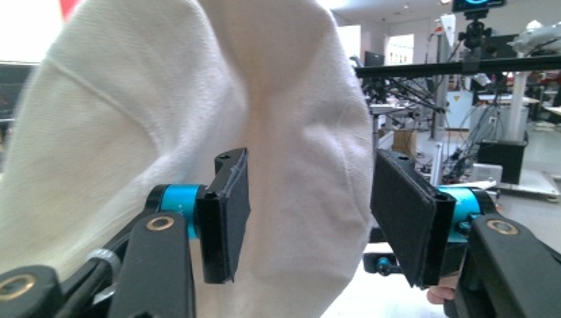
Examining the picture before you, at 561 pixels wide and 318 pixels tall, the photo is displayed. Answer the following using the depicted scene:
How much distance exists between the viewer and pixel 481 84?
3.768 metres

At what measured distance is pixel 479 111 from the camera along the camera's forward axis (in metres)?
3.162

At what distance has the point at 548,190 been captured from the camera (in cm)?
245.1

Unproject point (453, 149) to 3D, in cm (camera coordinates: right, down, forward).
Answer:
(183.3, -10.0, 307.3)

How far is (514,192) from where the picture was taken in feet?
8.301

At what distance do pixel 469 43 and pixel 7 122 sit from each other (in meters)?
2.088

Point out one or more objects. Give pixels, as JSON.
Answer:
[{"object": "cream canvas cap", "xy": [219, 98]}]

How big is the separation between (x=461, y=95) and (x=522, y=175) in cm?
122.1

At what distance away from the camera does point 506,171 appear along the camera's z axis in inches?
102.76

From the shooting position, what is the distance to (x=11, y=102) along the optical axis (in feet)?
4.999

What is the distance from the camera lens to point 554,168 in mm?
2927

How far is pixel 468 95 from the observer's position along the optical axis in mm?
3563

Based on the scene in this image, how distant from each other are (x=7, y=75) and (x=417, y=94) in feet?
7.595

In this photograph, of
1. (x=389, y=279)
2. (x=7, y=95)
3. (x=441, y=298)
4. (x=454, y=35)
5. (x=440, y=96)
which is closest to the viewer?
(x=441, y=298)

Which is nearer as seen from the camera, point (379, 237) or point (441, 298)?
point (441, 298)

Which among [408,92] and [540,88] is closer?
[408,92]

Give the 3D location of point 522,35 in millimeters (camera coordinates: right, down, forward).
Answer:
(1979, -1006, 2361)

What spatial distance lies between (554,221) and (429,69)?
1991 mm
